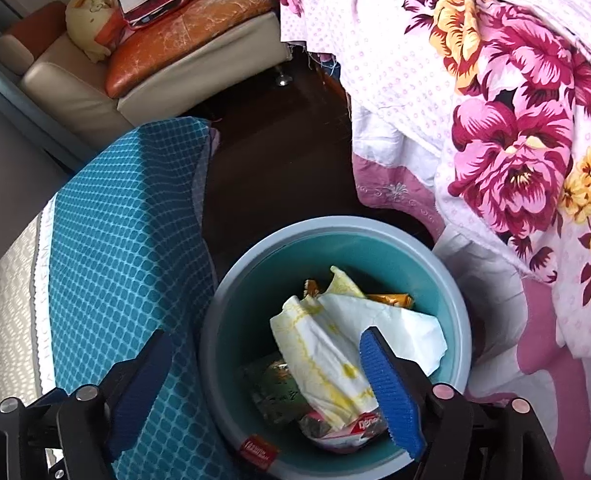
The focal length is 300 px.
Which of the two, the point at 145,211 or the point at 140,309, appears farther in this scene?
the point at 145,211

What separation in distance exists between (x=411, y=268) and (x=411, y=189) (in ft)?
0.721

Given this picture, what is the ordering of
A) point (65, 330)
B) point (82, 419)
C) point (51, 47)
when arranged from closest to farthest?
point (82, 419), point (65, 330), point (51, 47)

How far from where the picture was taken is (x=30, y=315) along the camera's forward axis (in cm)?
28.2

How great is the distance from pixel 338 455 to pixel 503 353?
19.0 centimetres

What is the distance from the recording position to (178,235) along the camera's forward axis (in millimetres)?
303

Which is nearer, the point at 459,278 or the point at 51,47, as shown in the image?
the point at 459,278

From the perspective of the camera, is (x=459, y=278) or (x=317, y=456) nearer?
(x=317, y=456)

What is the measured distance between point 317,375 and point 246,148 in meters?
0.958

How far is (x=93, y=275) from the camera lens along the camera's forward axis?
26.5 centimetres

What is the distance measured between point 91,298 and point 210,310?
0.445ft

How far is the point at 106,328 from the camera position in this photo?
0.757 ft

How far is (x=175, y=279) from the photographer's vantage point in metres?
0.254

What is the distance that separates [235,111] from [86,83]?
24.45 inches

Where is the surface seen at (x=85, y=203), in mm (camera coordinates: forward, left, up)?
(330, 284, 55)

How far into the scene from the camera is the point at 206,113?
1.156m

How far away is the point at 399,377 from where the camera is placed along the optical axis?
0.266 ft

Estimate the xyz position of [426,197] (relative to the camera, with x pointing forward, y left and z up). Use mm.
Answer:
(416, -199, 65)

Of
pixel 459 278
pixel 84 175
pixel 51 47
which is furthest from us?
pixel 51 47

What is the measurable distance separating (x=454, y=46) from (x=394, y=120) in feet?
0.433

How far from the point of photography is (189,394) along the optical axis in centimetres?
18.8

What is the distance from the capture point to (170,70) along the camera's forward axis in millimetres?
809

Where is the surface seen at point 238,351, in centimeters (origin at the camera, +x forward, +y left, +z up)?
(28.5, 5.7, -11.4)
